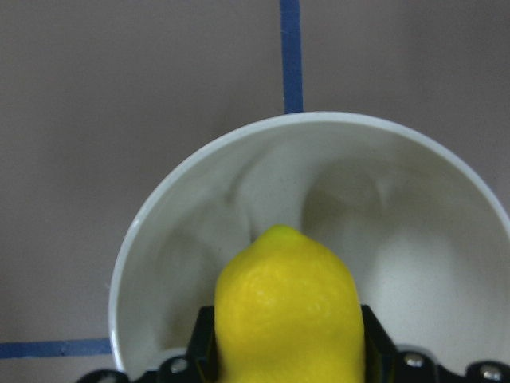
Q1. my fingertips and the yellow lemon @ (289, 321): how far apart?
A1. The gap from the gripper tips to the yellow lemon @ (289, 321) is around 3.8 cm.

